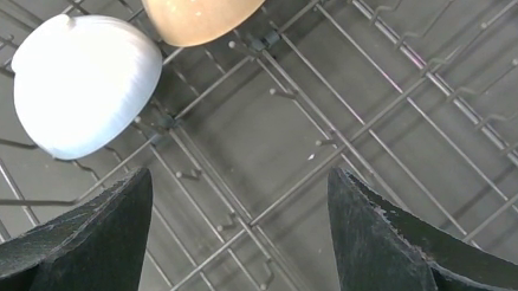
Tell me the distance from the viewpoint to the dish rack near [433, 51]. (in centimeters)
39.7 centimeters
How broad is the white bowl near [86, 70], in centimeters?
10.7 centimeters
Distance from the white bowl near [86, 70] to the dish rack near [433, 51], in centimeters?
28.2 centimeters
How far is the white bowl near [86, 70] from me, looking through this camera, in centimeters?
31.2 centimeters
